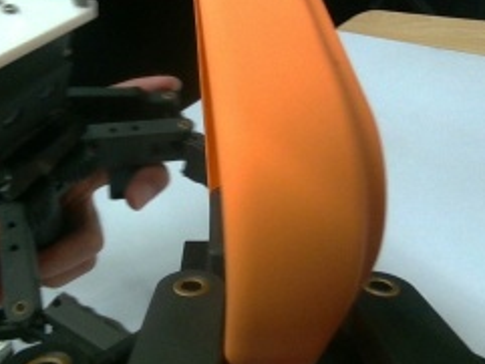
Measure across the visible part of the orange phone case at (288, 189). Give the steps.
Actual span ≈ 1.9 cm
Endpoints: (223, 194), (383, 183)
Apparent span = √((383 - 223)² + (194 - 183)²) = 160 px
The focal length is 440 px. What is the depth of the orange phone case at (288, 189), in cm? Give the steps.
Depth = focal length × actual span / apparent span = 440 × 1.9 / 160 = 5.2 cm
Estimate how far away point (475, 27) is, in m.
0.497
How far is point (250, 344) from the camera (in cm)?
5.8
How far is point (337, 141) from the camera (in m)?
0.048
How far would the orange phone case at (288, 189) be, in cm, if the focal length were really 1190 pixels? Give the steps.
Depth = focal length × actual span / apparent span = 1190 × 1.9 / 160 = 14.1 cm
